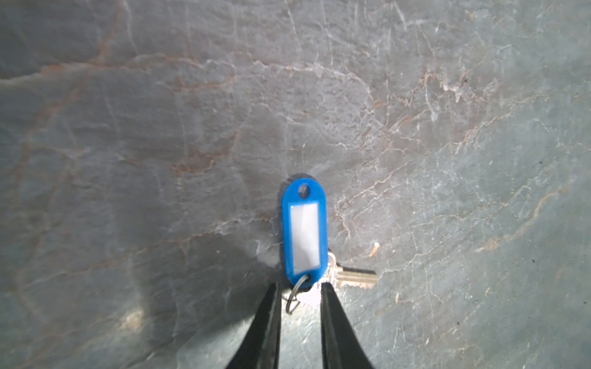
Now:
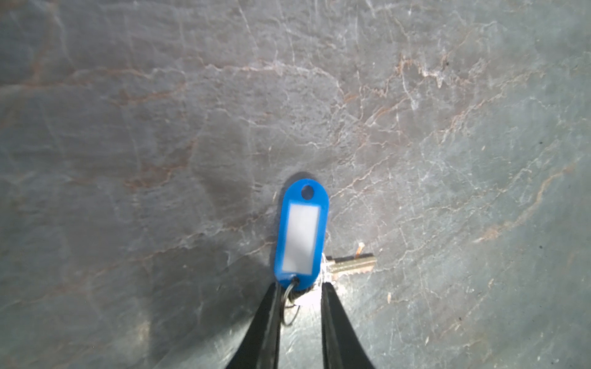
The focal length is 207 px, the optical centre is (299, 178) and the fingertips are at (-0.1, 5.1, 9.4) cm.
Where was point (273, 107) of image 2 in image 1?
[310, 106]
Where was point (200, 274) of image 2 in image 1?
[231, 260]
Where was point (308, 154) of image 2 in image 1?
[337, 154]
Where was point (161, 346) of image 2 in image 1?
[190, 327]
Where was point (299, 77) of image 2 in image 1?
[335, 80]
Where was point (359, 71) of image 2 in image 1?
[388, 80]
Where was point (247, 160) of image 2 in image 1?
[283, 154]
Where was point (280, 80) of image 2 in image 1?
[318, 82]
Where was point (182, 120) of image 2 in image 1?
[228, 111]
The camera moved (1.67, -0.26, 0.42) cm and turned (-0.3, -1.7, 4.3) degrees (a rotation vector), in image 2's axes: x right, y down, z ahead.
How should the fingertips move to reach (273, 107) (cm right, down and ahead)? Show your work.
In image 1: (310, 106)
Lens distortion: small
Without the rotation = (310, 106) rotated by (0.3, 1.7, -4.3) degrees = (311, 104)
Disparity in x = 311 - 273 = 38 px
Pixels from centre = 311 - 299 = 12 px
Depth = (focal length * move right - pixels from centre * move ahead) / disparity = (207 * 1.67 - 12 * 0.42) / 38 = (345.69 - 5.04) / 38 = 340.65 / 38 = 9.0 cm
Right of the camera ≈ -1.1 cm
Down from the camera ≈ -2.9 cm
Offset = (right, down, depth) - fingertips = (-1.1, -2.9, 9.0) - (-0.1, 5.1, 9.4) = (-1.0, -8.0, -0.4) cm
Is that point where the fingertips would close? no
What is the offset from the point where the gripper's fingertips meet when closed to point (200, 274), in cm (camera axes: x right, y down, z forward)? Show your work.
In image 1: (231, 260)
Lens distortion: small
Without the rotation = (231, 260) rotated by (0.3, 1.7, -4.3) degrees = (244, 263)
Disparity in x = 244 - 200 = 44 px
Pixels from centre = 244 - 299 = -55 px
Depth = (focal length * move right - pixels from centre * move ahead) / disparity = (207 * 1.67 - (-55) * 0.42) / 44 = (345.69 - (-23.1)) / 44 = 368.79 / 44 = 8.4 cm
Right of the camera ≈ -4.0 cm
Down from the camera ≈ 3.6 cm
Offset = (right, down, depth) - fingertips = (-4.0, 3.6, 8.4) - (-0.1, 5.1, 9.4) = (-3.9, -1.5, -1.0) cm
Is that point where the fingertips would close? maybe
